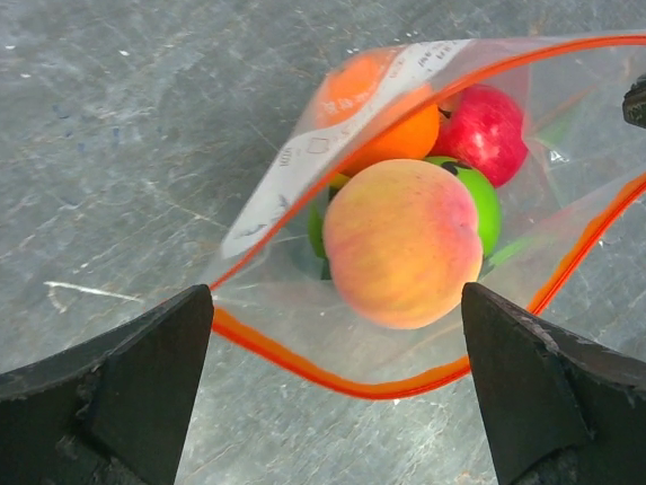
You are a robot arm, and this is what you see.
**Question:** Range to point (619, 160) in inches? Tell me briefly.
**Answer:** Roughly 16.8 inches.

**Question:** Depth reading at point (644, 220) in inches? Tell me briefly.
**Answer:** 16.8 inches.

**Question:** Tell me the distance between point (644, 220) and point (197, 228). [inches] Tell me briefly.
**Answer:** About 16.9 inches, straight-line.

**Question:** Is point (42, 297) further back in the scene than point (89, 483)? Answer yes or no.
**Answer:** Yes.

